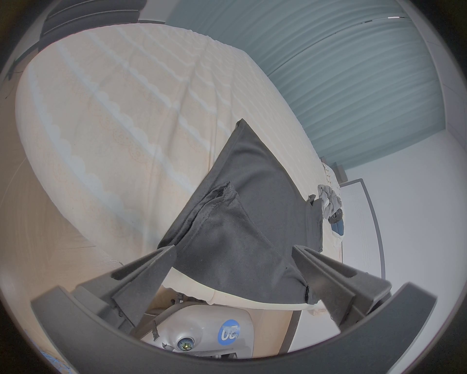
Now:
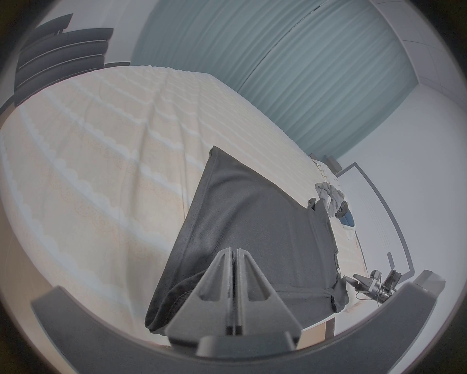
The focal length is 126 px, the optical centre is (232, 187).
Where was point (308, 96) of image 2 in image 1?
[335, 101]
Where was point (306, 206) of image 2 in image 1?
[305, 199]
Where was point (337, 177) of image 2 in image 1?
[340, 186]
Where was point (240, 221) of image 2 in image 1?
[251, 187]
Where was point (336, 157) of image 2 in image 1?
[345, 167]
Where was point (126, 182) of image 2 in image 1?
[165, 126]
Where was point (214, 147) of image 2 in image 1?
[242, 120]
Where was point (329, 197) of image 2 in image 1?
[328, 200]
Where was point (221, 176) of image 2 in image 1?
[243, 146]
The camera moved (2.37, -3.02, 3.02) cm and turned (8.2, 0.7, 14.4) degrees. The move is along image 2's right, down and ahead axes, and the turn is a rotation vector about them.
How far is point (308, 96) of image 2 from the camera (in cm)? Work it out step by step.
In image 1: (335, 101)
Lens distortion: too large to triangulate
Estimated depth ~ 116.4 cm
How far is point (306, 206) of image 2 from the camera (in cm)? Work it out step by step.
In image 1: (305, 199)
Lens distortion: too large to triangulate
Estimated depth ~ 43.8 cm
